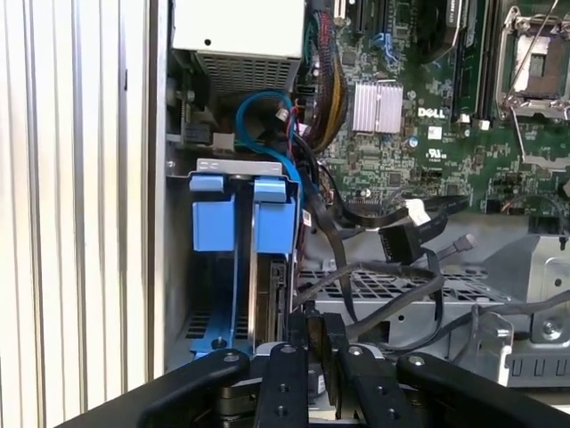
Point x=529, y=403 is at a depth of nine centimetres.
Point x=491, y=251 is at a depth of thirty-five centimetres.
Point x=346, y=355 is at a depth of eleven centimetres.
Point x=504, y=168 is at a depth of thirty-four centimetres.
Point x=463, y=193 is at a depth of thirty-four centimetres.
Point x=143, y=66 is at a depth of thirty-two centimetres.
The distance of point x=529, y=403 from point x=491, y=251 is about thirty-one centimetres.
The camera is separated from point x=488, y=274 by thirty-one centimetres.
